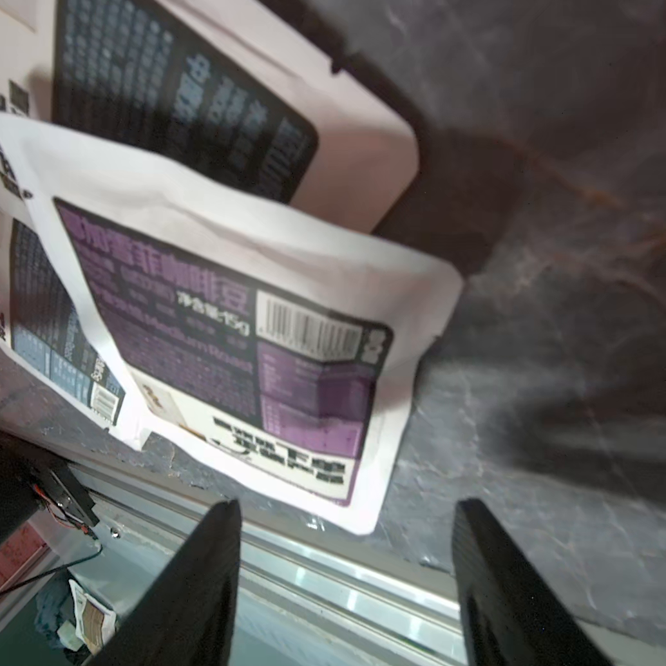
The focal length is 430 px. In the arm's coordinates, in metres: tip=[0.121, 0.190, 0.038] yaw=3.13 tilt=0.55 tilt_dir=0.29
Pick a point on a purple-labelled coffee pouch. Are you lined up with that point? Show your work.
Purple-labelled coffee pouch: at (239, 337)
Where the gripper would land: (392, 439)
Gap right in the picture ~ -0.030 m
Gap up in the picture ~ 0.032 m
Picture right, in the arm's axes = (cos(yaw), sin(yaw)) = (cos(3.13), sin(3.13)) = (-1.000, 0.012)
Picture up, in the arm's axes = (-sin(yaw), cos(yaw)) = (-0.012, -1.000)
Move = gap right * picture right + gap up * picture up = -0.030 * (-1.000, 0.012) + 0.032 * (-0.012, -1.000) = (0.030, -0.032) m
Target = tip + move = (0.121, 0.190) + (0.030, -0.032) = (0.151, 0.158) m
Distance to move = sqrt(0.030**2 + (-0.032)**2) = 0.044 m
Lined up (within 0.02 m)? 0.044 >= 0.02, so no
